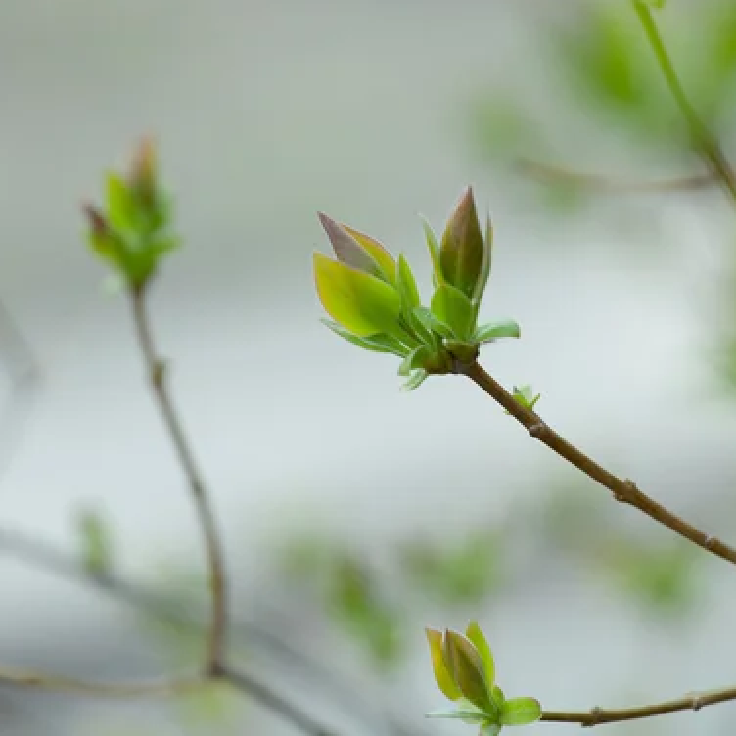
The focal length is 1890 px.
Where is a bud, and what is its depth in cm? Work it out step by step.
Location: (462, 247)
Edges: (462, 292), (464, 190)
Size in pixels = √((464 - 462)² + (292 - 190)²) = 102 px
True size ≈ 1.3 cm
Distance from the camera = focal length · true size / size in pixels = 1890 · 1.3 / 102 = 24.1 cm
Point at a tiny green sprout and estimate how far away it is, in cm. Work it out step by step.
Location: (398, 302)
Edges: (314, 280), (517, 325)
Size in pixels = √((517 - 314)² + (325 - 280)²) = 208 px
True size ≈ 2.8 cm
Distance from the camera = focal length · true size / size in pixels = 1890 · 2.8 / 208 = 25.4 cm
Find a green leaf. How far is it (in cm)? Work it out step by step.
Location: (357, 298)
Edges: (314, 265), (400, 331)
Size in pixels = √((400 - 314)² + (331 - 265)²) = 108 px
True size ≈ 1.4 cm
Distance from the camera = focal length · true size / size in pixels = 1890 · 1.4 / 108 = 24.5 cm
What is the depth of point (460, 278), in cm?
25.0
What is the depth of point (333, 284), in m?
0.250
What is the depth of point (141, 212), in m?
0.339
